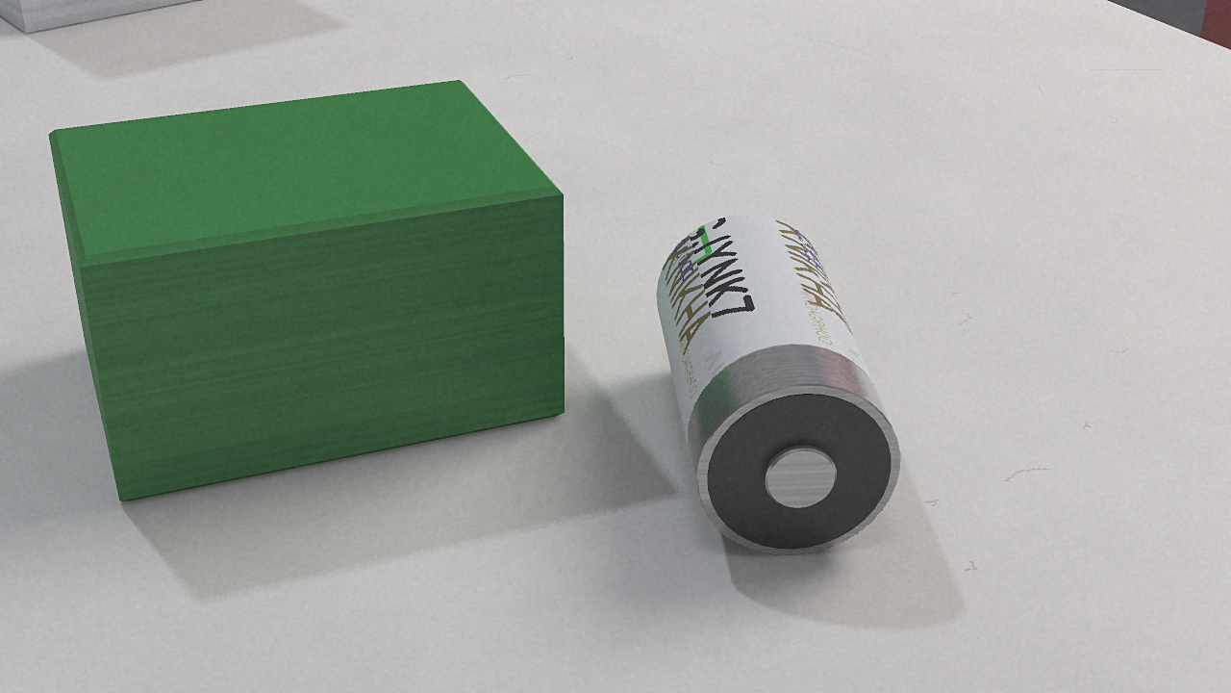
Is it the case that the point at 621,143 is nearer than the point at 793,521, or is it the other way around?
the point at 793,521

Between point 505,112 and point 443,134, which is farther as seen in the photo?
point 505,112

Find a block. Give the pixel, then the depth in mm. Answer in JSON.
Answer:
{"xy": [310, 281], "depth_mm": 209}

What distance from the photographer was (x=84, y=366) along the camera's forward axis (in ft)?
0.811

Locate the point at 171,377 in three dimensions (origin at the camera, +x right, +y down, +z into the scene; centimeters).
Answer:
(-5.8, 0.4, 20.8)

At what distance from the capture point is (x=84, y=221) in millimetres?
206

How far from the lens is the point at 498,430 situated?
232 millimetres

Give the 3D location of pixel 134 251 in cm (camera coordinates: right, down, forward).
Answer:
(-6.0, -1.2, 19.9)

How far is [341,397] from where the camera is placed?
0.219 meters

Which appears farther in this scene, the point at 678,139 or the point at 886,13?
the point at 886,13

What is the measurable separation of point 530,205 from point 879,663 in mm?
76

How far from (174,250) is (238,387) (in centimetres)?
2.2

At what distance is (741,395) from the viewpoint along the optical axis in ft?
0.644

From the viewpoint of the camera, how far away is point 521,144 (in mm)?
327

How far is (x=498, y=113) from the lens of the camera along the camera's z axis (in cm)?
34.3

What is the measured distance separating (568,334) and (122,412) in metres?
0.076

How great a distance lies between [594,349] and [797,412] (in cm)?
6.4

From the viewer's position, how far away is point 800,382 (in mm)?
194
